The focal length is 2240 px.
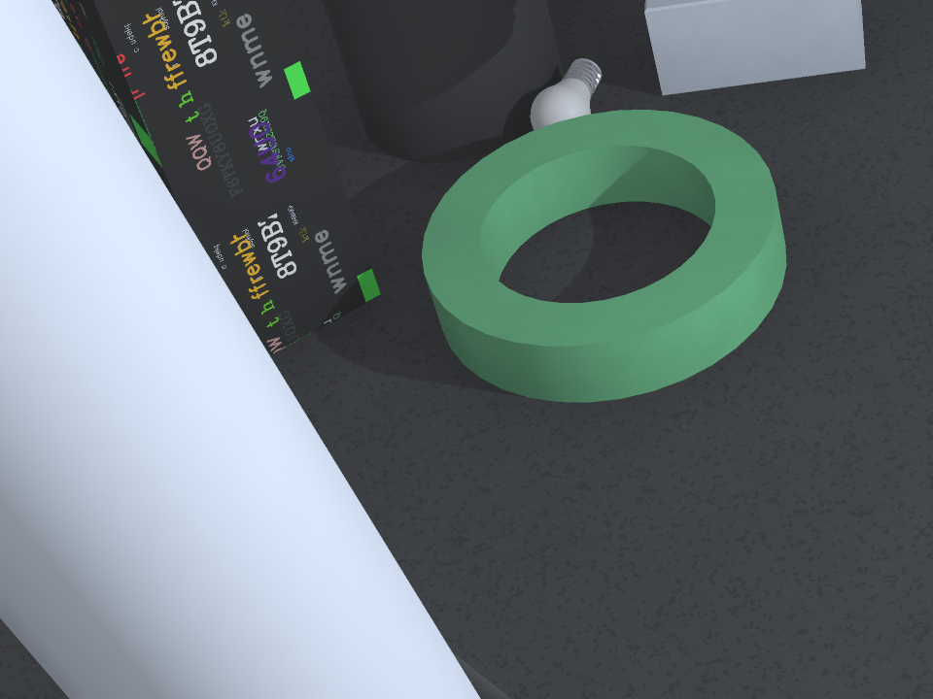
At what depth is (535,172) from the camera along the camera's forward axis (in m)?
0.74

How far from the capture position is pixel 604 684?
0.60 m

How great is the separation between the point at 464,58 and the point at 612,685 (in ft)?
0.82

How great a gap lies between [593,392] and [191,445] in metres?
0.36

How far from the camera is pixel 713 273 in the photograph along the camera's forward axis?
2.220ft

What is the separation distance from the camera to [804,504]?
2.076 ft

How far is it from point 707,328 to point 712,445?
0.04 m

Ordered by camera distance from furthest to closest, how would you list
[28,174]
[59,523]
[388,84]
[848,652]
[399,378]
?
1. [388,84]
2. [399,378]
3. [848,652]
4. [59,523]
5. [28,174]

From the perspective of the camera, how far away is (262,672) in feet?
1.18

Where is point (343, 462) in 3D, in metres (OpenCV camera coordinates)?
(-0.038, 0.035, 0.689)

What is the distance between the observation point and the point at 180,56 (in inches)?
25.91

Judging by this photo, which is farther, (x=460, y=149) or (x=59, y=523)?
(x=460, y=149)

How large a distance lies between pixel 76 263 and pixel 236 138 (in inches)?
15.14

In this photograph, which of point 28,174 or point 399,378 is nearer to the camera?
point 28,174

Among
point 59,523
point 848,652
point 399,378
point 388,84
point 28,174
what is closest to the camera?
point 28,174

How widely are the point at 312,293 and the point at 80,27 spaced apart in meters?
0.12

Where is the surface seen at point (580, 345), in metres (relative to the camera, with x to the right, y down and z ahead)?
(0.034, -0.001, 0.667)

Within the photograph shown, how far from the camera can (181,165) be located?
678 mm

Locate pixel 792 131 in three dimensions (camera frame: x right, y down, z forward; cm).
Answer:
(11.0, -7.4, 75.7)

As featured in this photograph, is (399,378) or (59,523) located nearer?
(59,523)

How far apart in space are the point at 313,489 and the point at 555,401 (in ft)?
1.09

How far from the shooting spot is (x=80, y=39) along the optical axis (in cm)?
69.3

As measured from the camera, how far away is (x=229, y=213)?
69.6 centimetres
